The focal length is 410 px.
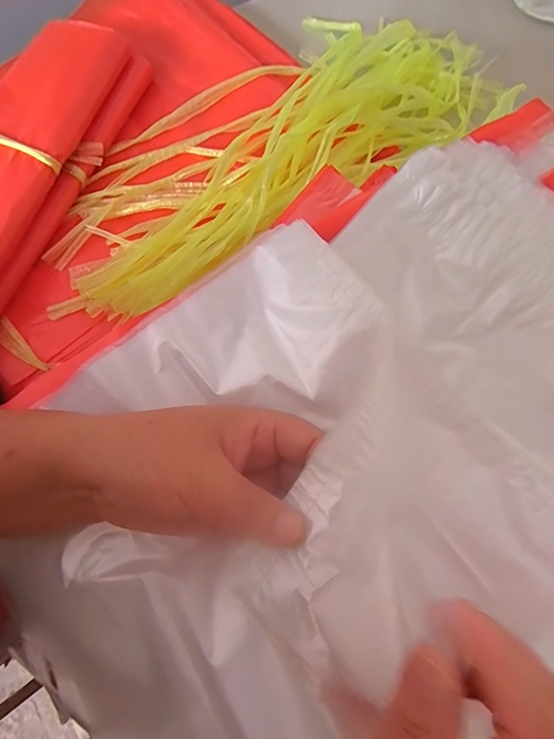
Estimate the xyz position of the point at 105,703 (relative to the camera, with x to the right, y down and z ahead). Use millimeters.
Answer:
(-102, 199, 241)

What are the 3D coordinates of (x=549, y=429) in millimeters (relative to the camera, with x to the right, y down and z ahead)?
(160, 35, 239)

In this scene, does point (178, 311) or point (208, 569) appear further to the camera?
point (178, 311)

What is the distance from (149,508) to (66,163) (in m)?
0.375

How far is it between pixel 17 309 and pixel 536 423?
439 millimetres

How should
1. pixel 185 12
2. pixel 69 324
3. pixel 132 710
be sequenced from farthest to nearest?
pixel 185 12
pixel 69 324
pixel 132 710

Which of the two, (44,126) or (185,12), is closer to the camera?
(44,126)

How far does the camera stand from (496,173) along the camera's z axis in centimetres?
25.0

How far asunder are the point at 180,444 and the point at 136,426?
0.026 m

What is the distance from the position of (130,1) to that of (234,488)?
0.609 metres

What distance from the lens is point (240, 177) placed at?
38.6 centimetres

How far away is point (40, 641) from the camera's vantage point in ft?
0.851

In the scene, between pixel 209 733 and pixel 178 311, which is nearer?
pixel 209 733

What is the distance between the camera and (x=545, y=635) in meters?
0.194

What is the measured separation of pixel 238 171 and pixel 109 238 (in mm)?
145

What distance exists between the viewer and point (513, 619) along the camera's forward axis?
201 mm

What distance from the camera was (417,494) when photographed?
22.7 cm

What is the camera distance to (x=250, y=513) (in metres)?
0.191

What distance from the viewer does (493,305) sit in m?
0.243

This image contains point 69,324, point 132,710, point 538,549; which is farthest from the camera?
point 69,324

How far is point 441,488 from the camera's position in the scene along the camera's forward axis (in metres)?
0.226

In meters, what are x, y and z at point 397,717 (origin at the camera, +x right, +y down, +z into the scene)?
(0.042, 0.121, 0.141)

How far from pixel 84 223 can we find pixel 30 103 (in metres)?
0.119
